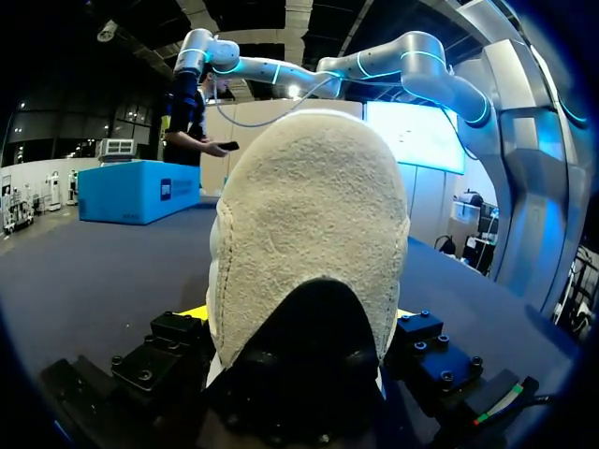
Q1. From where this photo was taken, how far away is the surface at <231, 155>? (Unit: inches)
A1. 87.0 in

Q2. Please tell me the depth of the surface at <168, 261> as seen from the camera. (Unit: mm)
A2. 208 mm

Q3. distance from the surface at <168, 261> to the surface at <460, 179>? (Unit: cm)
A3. 336.4 cm

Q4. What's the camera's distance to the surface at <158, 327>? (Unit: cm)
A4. 5.6 cm

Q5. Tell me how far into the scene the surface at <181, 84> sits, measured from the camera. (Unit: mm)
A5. 390 mm

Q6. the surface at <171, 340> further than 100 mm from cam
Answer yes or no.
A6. no

